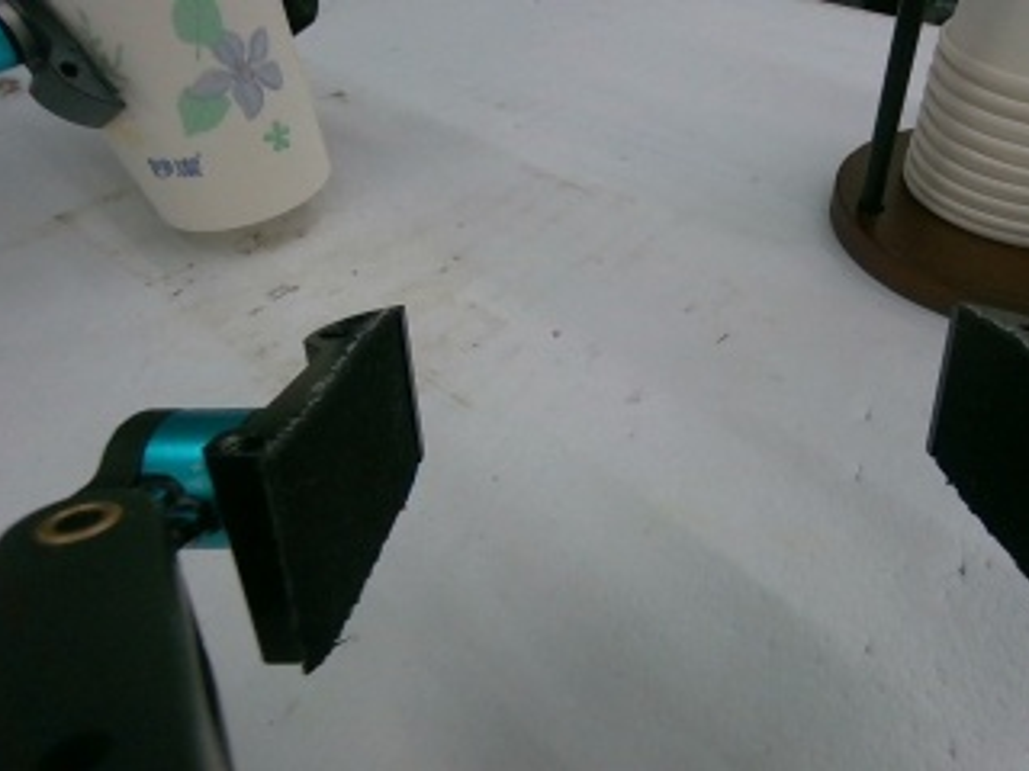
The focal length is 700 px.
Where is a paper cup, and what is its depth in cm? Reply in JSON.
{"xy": [217, 136], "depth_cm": 18.9}
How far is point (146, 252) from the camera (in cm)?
21.8
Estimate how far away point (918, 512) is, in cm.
14.8
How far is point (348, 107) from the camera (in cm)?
29.4
